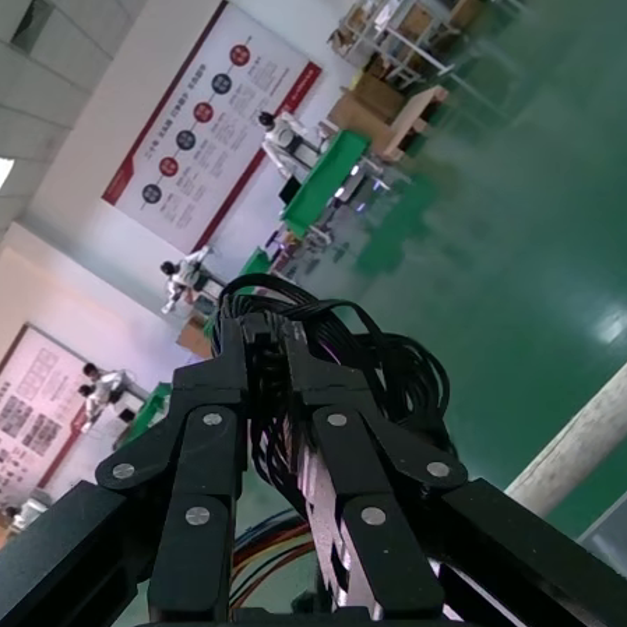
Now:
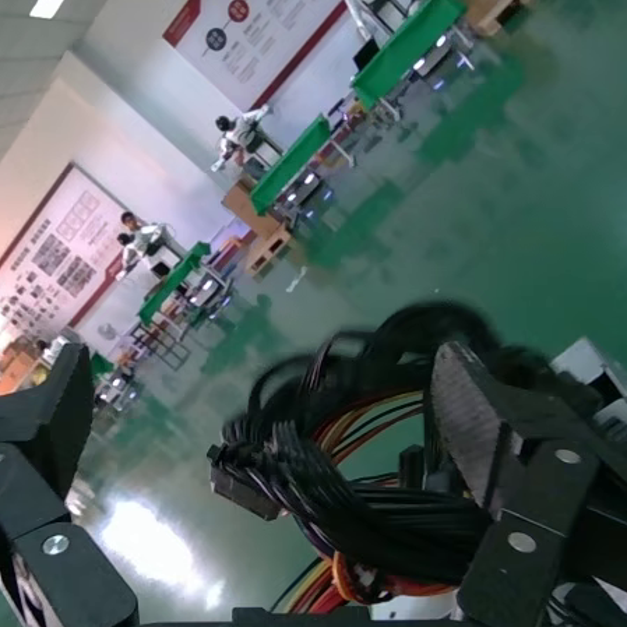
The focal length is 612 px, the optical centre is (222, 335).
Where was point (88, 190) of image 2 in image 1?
[45, 347]
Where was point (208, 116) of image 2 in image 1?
[153, 263]
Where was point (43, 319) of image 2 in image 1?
[11, 483]
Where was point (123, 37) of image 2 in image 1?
[64, 203]
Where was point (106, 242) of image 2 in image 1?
[68, 395]
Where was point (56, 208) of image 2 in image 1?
[15, 370]
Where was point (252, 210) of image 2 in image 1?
[207, 344]
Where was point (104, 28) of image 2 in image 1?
[46, 198]
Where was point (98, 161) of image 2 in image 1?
[52, 318]
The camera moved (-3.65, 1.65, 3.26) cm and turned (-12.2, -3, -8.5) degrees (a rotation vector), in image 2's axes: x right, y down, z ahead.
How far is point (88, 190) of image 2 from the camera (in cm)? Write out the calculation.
Same point in image 1: (45, 347)
Lens distortion: small
Corrected for the turn = (45, 347) rotated by (12.2, 3, 8.5) degrees = (86, 192)
Parallax in x = 86 − 88 = -2 px, too small to triangulate
Depth ≈ 618.9 cm
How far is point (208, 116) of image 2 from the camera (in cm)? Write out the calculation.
Same point in image 1: (153, 263)
Lens distortion: small
Corrected for the turn = (153, 263) rotated by (12.2, 3, 8.5) degrees = (204, 119)
Parallax in x = 204 − 208 = -4 px, too small to triangulate
Depth ≈ 577.6 cm
